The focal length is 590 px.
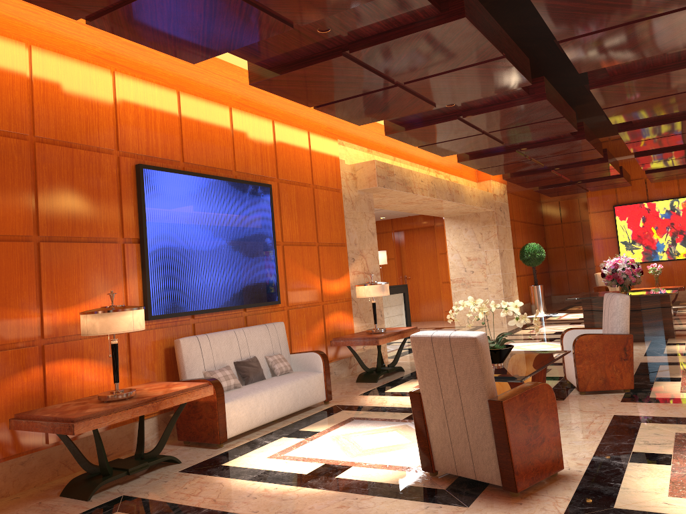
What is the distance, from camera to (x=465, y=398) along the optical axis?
3581mm

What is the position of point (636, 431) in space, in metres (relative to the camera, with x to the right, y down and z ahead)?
(2.24, 1.51, 4.53)

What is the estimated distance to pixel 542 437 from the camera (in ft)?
11.8

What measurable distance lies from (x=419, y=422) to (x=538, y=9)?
3.20 m

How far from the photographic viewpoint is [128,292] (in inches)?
209

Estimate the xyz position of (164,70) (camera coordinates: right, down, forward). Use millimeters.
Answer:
(-1815, -1655, 6035)

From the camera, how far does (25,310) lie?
4.49 meters

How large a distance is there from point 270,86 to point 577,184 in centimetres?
1164

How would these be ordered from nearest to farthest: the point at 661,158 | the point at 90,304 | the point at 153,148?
the point at 90,304 → the point at 153,148 → the point at 661,158

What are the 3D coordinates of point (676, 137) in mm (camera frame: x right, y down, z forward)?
(5658, -1627, 10078)

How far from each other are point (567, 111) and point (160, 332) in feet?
20.3

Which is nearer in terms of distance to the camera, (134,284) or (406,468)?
(406,468)

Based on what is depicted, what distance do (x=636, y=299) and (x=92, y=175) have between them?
8.05m

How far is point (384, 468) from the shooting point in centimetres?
417

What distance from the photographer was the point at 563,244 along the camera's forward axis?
20.1 meters

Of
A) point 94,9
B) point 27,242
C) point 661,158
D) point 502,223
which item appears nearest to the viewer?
point 94,9

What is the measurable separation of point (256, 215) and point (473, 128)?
3.35 meters

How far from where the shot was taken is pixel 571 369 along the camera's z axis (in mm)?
6108

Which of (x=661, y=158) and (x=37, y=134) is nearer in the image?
(x=37, y=134)

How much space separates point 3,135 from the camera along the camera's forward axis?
4.51 m

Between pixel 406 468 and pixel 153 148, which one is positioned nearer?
pixel 406 468

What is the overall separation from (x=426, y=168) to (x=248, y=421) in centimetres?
761

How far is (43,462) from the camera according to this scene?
4.51 m
